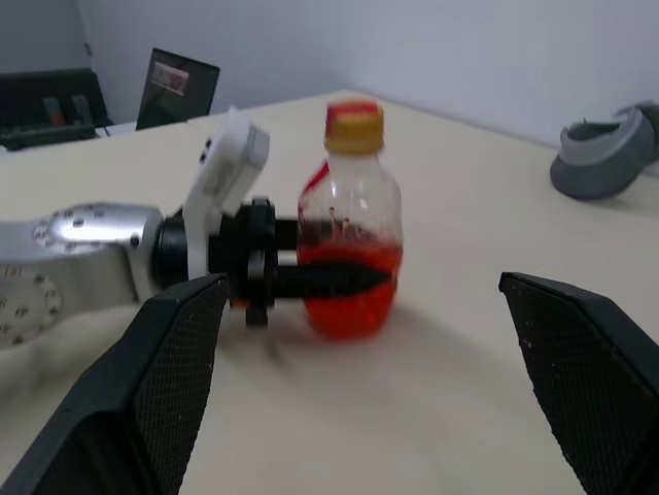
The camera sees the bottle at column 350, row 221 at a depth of 22.5 centimetres.
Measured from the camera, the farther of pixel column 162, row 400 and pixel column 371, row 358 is pixel column 371, row 358.
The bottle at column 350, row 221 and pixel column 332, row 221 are 1.0 centimetres apart.
